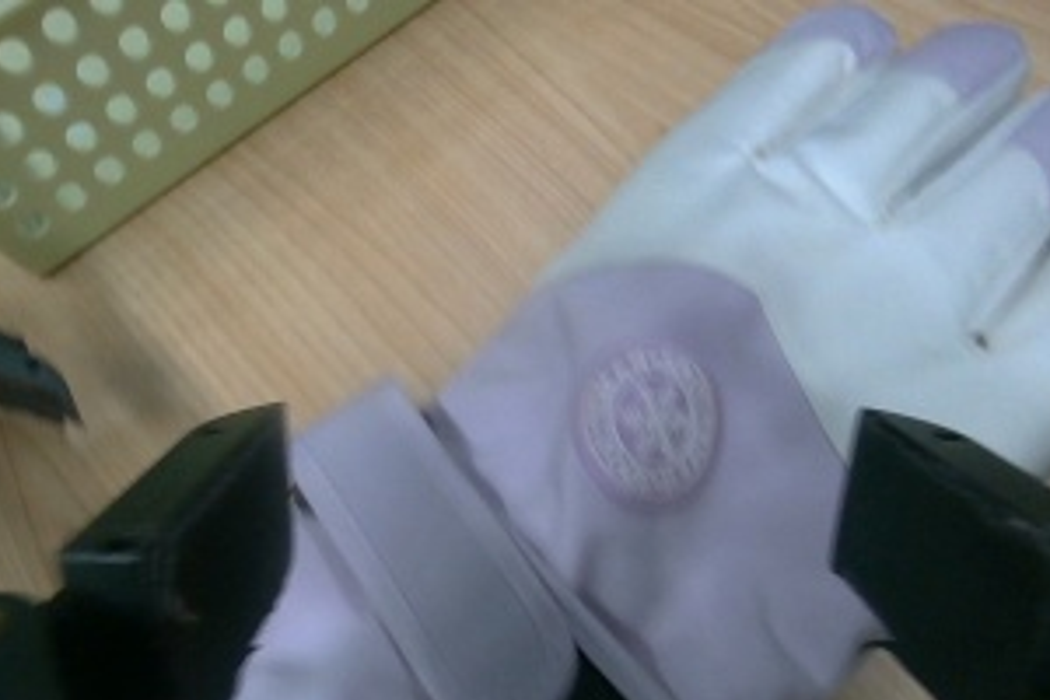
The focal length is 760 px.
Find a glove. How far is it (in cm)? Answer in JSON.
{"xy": [607, 582], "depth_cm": 13.6}
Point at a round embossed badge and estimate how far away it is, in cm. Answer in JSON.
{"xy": [645, 400], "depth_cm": 14.3}
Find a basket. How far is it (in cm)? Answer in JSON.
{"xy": [40, 110], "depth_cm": 22.1}
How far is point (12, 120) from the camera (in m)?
0.217
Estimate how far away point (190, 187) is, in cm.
27.0
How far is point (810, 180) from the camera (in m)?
0.158
